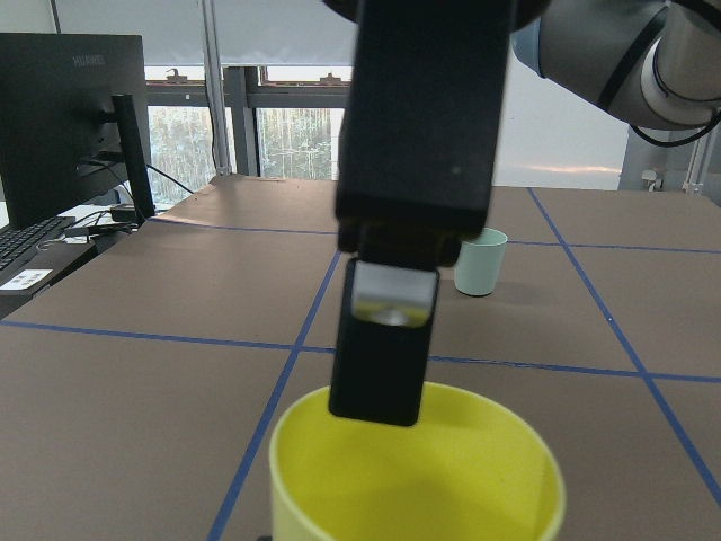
The distance from the camera to the spot at pixel 272,413 is 21 in.
From the spot at pixel 161,302 to the spot at pixel 255,401 it is 11 in.
The distance of the spot at pixel 41,352 from the spot at pixel 526,451 is about 25 in.
The spot at pixel 703,248 sits 37 in from the camera.
